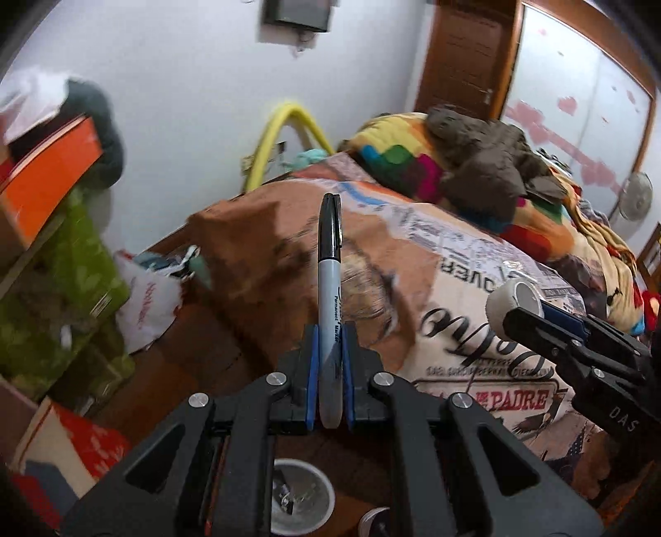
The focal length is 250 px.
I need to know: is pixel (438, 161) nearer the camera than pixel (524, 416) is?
No.

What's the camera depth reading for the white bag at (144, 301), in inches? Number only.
24.9

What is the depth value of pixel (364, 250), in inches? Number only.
16.5

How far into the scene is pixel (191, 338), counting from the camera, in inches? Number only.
29.0

